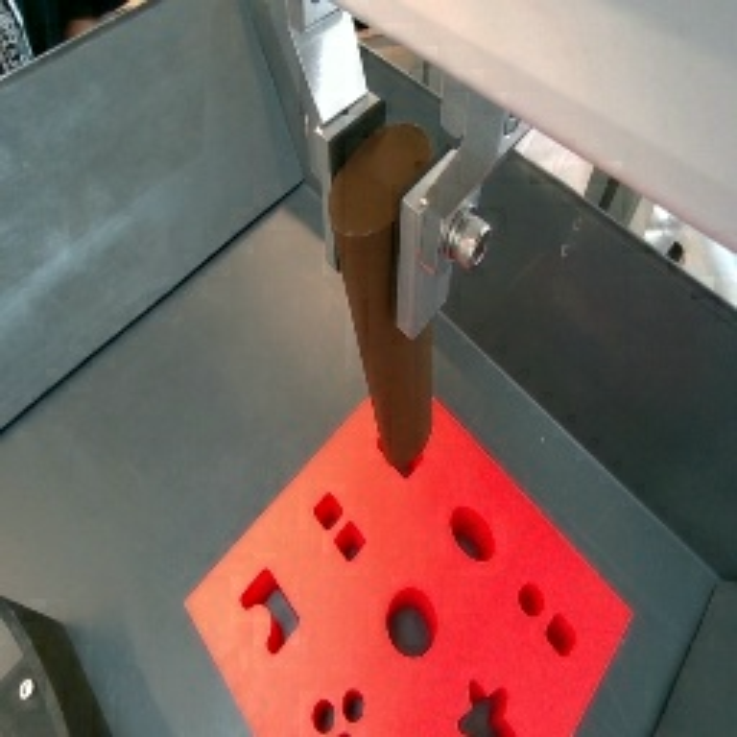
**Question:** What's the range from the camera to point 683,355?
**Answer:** I'd say 338 mm.

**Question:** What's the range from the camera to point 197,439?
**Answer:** I'd say 434 mm.

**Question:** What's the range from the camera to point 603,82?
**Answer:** I'd say 64 mm.

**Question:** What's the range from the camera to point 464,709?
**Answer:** I'd say 295 mm.

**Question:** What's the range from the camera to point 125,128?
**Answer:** I'd say 479 mm.

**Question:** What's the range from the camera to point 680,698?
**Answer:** I'd say 326 mm.

